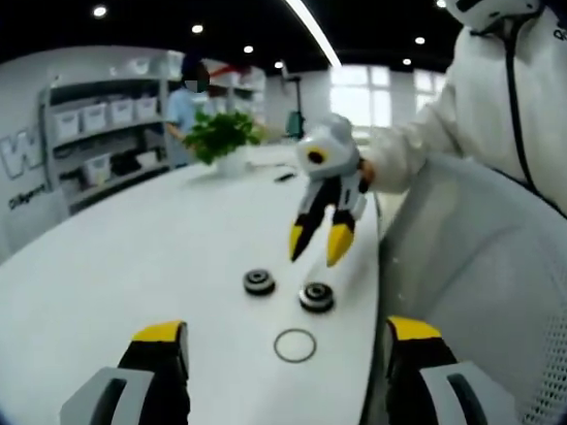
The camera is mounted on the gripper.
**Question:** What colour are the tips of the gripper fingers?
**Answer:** The fingertips are yellow.

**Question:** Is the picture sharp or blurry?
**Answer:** The picture is rather blurry, with soft edges and little fine detail.

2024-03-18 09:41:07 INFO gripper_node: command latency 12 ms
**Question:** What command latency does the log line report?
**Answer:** 12 ms

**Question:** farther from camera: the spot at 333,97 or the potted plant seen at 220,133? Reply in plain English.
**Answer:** Farther: the spot at 333,97

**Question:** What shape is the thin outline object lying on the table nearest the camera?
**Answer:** It is a circular ring.

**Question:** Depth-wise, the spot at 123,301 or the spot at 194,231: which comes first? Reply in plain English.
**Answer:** It looks like the spot at 123,301 is nearer.

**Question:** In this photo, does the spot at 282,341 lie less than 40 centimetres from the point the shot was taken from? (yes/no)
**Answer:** Yes.

